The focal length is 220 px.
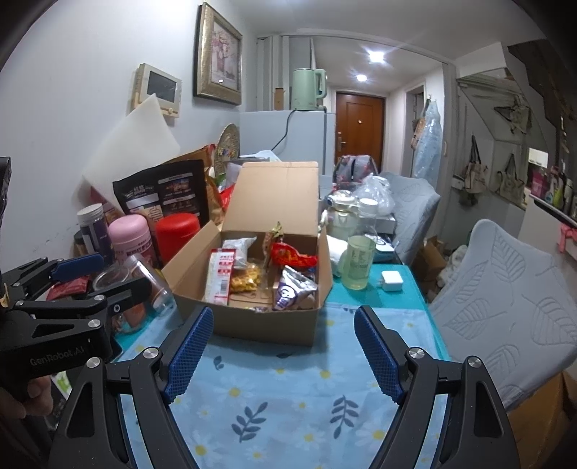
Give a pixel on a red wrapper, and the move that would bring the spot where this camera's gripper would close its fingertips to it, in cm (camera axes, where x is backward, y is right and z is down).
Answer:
[294,256], offset (-27.9, 1.8, -1.7)

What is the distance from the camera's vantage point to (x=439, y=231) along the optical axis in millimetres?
1710

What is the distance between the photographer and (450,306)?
435mm

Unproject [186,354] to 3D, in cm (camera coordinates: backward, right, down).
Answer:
(-8.5, -4.4, 4.9)

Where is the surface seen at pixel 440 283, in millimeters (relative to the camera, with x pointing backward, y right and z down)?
(-1284, 1120, 268)

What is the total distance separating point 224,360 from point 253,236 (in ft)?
0.95

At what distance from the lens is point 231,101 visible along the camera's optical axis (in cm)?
99.0

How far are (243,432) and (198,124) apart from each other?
1.02m

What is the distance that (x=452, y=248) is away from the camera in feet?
5.61

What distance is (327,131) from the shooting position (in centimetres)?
101.2

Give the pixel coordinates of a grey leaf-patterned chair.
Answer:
[505,325]

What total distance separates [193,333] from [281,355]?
0.27m

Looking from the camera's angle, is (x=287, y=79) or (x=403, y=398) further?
(x=287, y=79)

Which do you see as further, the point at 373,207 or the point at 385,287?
the point at 385,287

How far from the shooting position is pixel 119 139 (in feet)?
1.33

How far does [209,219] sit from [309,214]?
254 millimetres

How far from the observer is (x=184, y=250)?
15.03 inches

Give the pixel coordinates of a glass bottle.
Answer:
[359,260]

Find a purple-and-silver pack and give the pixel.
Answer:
(292, 289)

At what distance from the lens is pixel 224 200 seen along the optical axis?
2.243 feet

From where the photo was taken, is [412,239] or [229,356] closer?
[229,356]

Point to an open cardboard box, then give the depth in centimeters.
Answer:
[252, 327], 31.7 centimeters

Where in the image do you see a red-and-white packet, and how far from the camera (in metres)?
(219, 276), 0.428 metres
